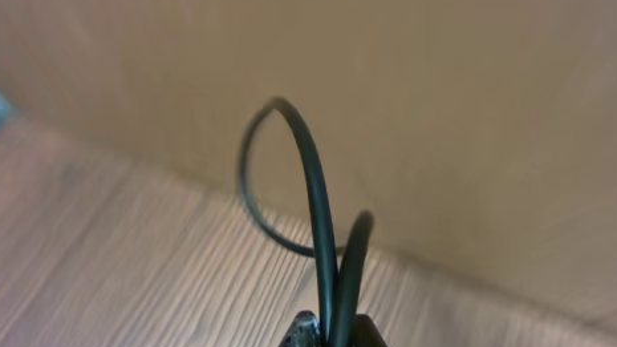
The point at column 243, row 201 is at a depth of 39.9 centimetres.
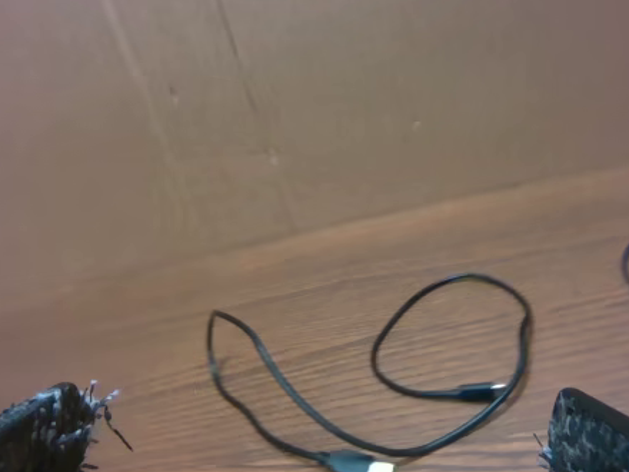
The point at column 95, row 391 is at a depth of 46.3 centimetres.
